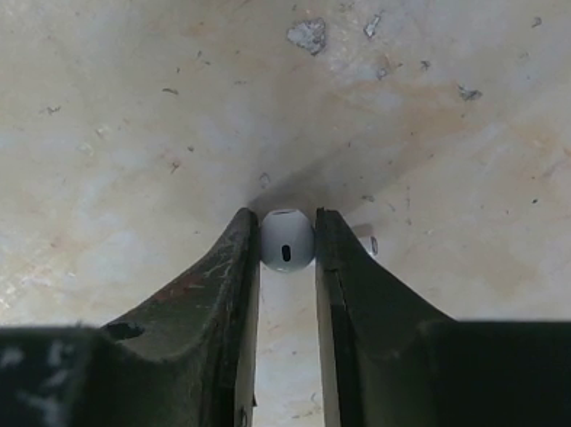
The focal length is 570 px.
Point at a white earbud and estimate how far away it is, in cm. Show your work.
Pixel: (286, 234)
Edges: (286, 209), (286, 270)
Apparent size = 270 - 209 = 61 px
Actual size ~ 1.5 cm
Depth = focal length * actual size / apparent size = 570 * 1.5 / 61 = 14.0 cm
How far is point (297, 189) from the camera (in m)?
0.148
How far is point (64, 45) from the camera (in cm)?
12.3
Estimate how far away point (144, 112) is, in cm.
13.3
